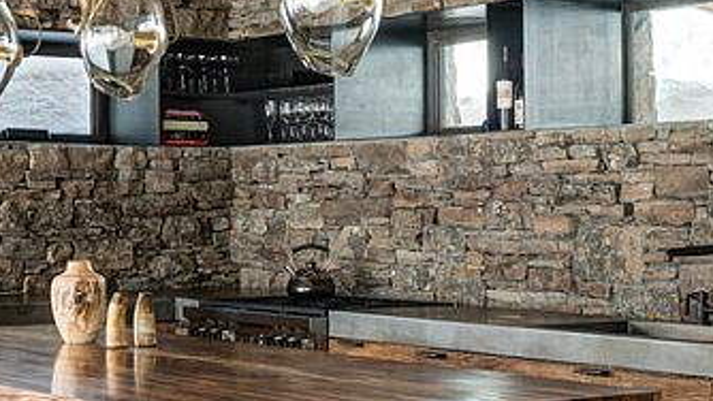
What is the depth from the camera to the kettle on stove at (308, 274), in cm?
741.4
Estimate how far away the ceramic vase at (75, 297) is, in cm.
439.1
